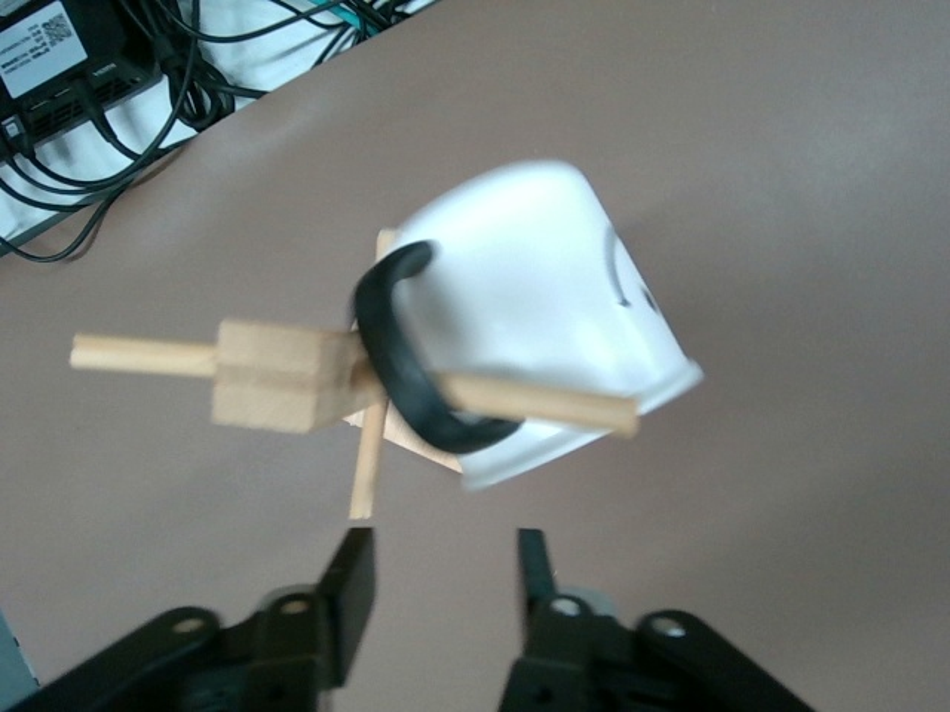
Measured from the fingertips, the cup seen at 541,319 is 0.081m away.
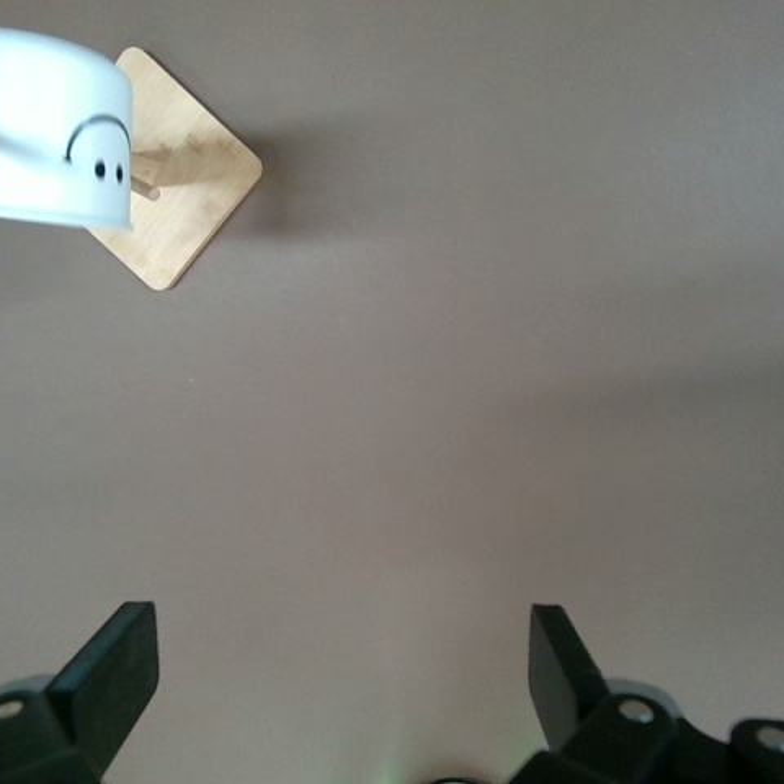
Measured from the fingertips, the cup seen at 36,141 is 0.286m away.
